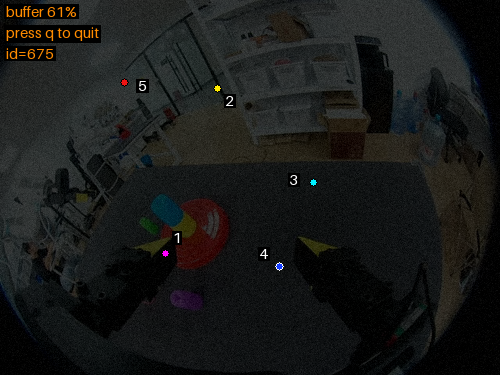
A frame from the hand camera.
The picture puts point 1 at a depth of 89 mm.
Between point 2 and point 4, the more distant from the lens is point 2.
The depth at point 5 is 3500 mm.
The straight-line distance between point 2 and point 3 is 4062 mm.
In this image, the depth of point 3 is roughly 334 mm.
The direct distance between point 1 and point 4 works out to 216 mm.
